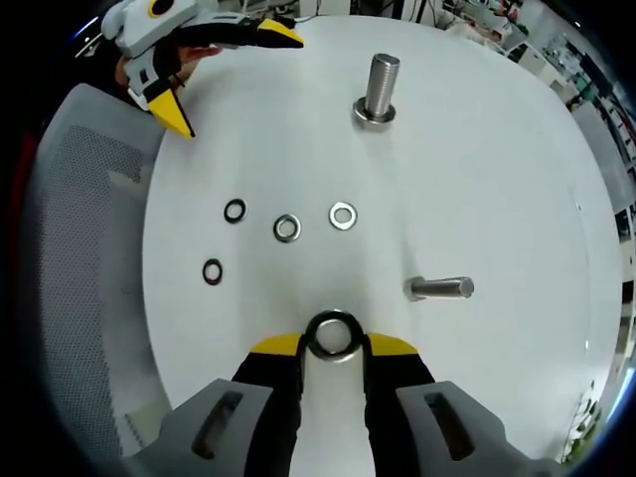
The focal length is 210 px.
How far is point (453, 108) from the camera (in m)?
0.165
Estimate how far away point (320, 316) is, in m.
0.127
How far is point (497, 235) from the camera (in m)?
0.136
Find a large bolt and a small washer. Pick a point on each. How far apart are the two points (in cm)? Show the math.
Large bolt: pixel (374, 108), depth ≈ 13.6 cm
Small washer: pixel (341, 206), depth ≈ 14.3 cm
Difference in the image plane ≈ 8.3 cm
Depth difference = 14.3 - 13.6 = 0.7 cm
Distance = √(difference in the image plane² + depth difference²) = √(8.3² + 0.7²) = 8.3 cm
